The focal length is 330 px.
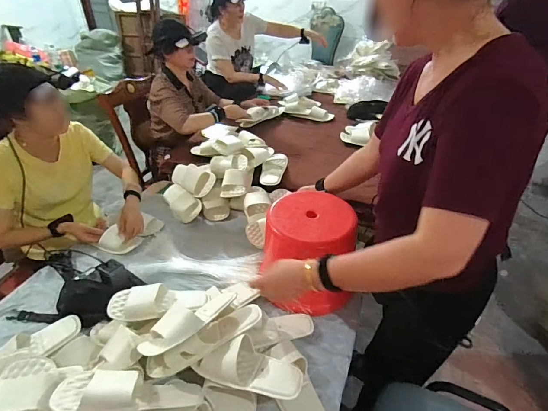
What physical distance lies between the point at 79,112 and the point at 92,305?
1.98 m

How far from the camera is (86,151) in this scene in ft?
3.96

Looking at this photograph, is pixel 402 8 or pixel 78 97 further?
pixel 78 97

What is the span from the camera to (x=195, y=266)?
1060 millimetres

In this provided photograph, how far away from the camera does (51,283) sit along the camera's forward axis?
97.7cm

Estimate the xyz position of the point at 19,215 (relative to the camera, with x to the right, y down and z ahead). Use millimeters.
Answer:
(-836, 33, 1115)

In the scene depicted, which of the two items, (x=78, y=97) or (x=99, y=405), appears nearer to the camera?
(x=99, y=405)

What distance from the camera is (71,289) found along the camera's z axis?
940 millimetres

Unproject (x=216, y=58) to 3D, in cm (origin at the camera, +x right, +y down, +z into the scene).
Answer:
(-33.3, -85.6, 194.9)

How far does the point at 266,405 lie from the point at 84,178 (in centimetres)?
100.1

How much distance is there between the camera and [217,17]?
6.208 ft

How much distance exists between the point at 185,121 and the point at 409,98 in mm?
1083

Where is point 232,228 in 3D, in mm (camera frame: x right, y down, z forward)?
(-149, 83, 1223)

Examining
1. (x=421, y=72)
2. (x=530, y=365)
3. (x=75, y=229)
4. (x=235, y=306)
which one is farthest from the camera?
(x=530, y=365)

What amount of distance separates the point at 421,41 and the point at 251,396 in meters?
0.78

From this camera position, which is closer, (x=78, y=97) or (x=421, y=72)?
(x=421, y=72)

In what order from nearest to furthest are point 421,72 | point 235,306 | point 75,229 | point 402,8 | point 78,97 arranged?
point 402,8
point 421,72
point 235,306
point 75,229
point 78,97

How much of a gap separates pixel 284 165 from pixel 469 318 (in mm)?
805

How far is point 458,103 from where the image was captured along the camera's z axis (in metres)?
0.49

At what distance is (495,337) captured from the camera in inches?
60.84

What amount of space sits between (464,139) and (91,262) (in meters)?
1.02

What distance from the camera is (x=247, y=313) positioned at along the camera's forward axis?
0.81 meters

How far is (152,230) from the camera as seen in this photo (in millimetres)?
1155
